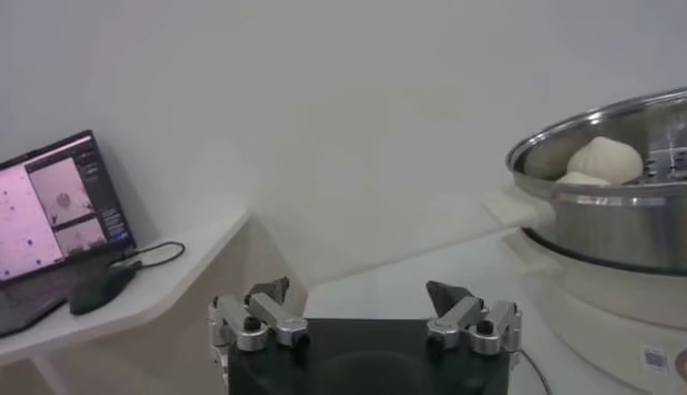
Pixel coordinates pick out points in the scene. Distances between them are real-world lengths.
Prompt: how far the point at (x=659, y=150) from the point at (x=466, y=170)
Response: From the point at (x=659, y=150) to the point at (x=466, y=170) it is 292 millimetres.

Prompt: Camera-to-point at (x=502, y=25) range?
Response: The depth of the point at (x=502, y=25) is 610 millimetres.

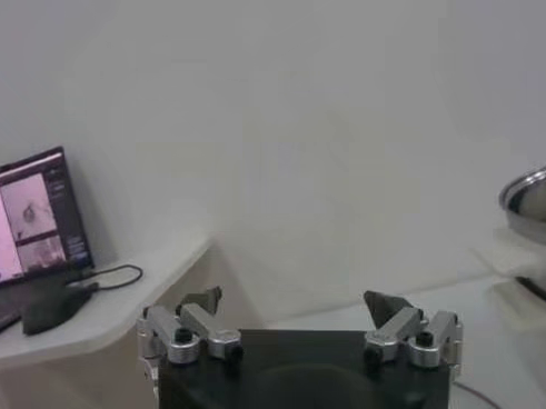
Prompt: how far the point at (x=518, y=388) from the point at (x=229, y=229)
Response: From the point at (x=518, y=388) to the point at (x=229, y=229) it is 509 millimetres.

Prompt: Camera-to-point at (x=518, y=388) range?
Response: The depth of the point at (x=518, y=388) is 402 millimetres.

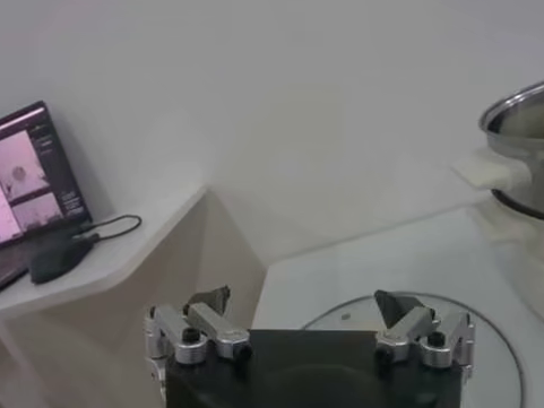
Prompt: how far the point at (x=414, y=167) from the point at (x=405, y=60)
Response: From the point at (x=414, y=167) to the point at (x=405, y=60) it is 189 millimetres.

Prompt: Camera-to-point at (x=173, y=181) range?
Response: The depth of the point at (x=173, y=181) is 768 millimetres.

